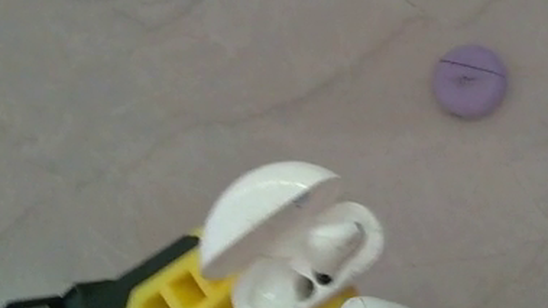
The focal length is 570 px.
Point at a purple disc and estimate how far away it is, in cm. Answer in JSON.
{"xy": [469, 81], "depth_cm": 37.8}
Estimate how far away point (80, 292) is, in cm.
20.1
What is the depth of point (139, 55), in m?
0.505
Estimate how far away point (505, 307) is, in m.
0.359
